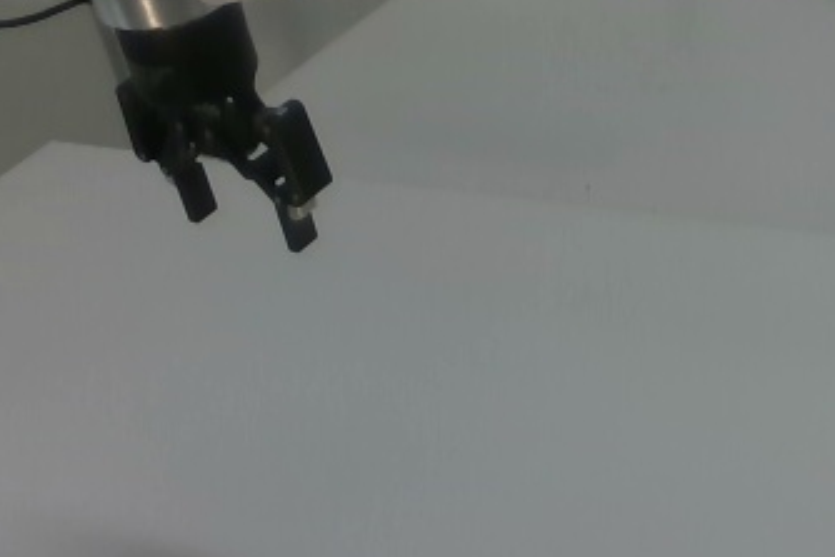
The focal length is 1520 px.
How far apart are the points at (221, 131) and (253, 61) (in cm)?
4.7
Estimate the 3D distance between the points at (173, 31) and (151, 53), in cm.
2.1
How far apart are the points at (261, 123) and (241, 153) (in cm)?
3.7
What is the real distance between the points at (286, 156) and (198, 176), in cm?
12.6
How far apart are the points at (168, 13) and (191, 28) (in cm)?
2.6
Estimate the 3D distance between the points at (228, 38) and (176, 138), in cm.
9.2
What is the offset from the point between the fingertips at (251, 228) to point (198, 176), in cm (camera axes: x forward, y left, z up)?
1.0, 3.7, 3.5
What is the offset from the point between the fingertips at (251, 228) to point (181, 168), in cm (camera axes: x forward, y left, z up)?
-0.3, 4.6, 3.9
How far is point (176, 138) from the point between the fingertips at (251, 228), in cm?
8.0
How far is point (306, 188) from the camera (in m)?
0.926
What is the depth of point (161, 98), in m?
0.903
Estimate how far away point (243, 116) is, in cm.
91.7
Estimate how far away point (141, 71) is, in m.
0.897
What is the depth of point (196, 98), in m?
0.900
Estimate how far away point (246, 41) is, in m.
0.914
